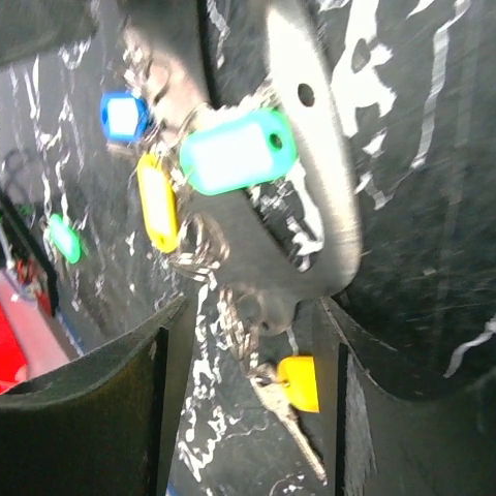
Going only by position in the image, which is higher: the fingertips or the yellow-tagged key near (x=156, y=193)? the yellow-tagged key near (x=156, y=193)
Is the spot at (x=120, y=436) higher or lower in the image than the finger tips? lower
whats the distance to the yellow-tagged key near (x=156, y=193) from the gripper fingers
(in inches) 3.3
